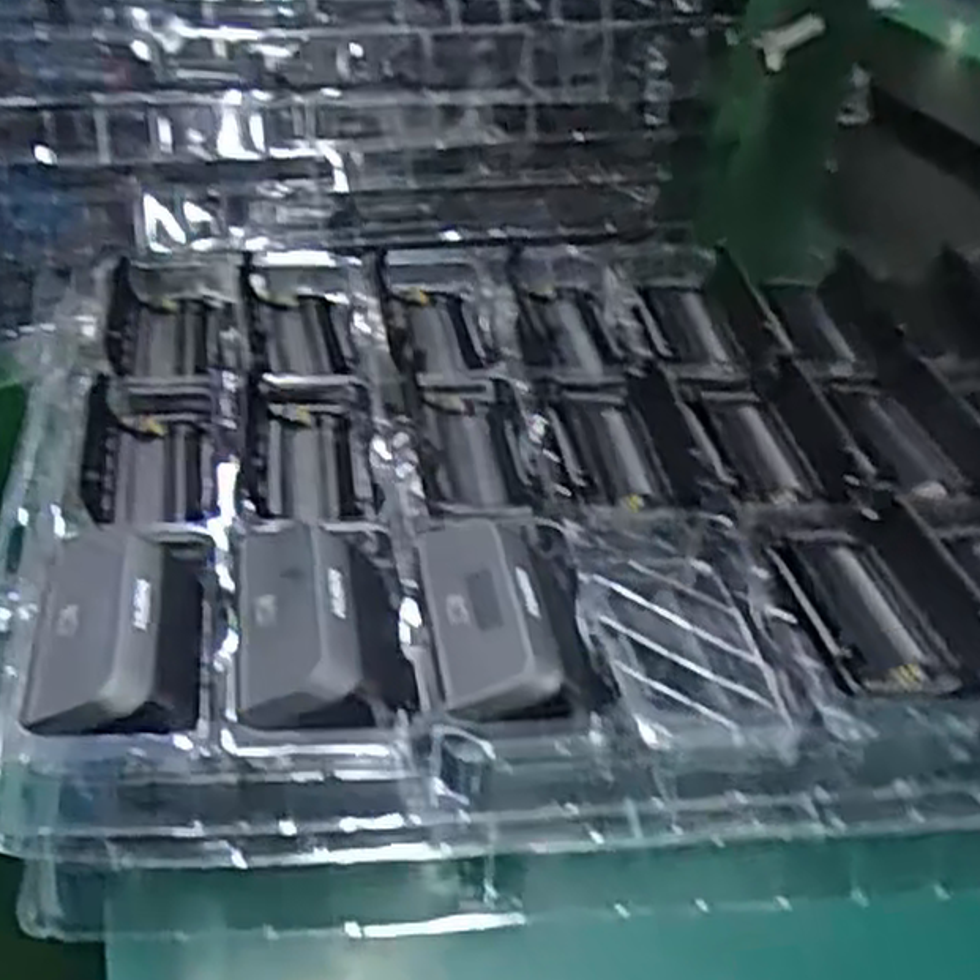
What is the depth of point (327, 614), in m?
0.35
